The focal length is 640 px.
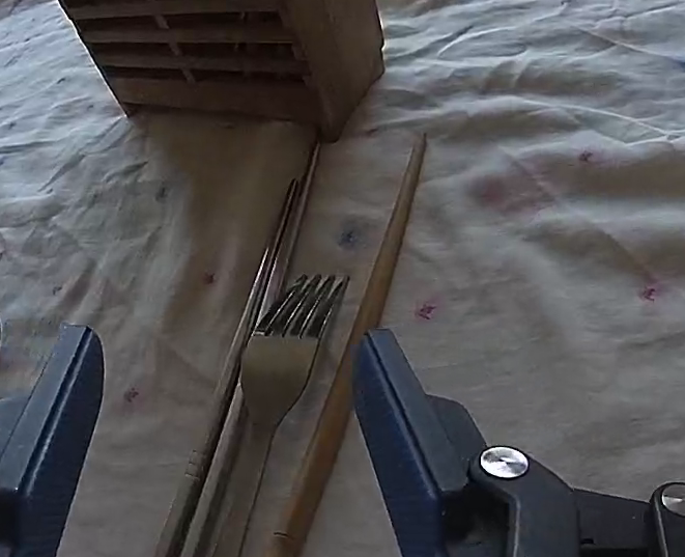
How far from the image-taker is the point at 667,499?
0.079 metres

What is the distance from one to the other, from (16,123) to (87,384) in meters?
0.336

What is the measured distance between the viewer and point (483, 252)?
0.218m

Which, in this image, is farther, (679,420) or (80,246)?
(80,246)

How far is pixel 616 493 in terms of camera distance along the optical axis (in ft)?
0.510

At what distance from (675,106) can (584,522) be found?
21.0 centimetres

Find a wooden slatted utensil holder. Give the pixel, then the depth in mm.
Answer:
(221, 15), 251 mm

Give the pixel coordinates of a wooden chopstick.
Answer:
[345, 379]

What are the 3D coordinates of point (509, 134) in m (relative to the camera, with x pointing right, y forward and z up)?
(0.069, 0.249, 0.056)

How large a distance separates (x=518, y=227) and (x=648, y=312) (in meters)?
0.057

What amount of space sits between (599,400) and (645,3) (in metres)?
0.216

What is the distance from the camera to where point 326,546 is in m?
0.167

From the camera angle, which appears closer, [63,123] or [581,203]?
[581,203]

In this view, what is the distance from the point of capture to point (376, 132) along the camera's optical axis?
273 millimetres

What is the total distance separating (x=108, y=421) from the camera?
210 millimetres

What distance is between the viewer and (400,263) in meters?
0.226

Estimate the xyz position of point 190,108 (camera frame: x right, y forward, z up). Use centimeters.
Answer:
(-7.7, 31.1, 8.7)

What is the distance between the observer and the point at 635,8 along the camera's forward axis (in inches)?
10.97

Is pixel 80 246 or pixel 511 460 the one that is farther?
pixel 80 246
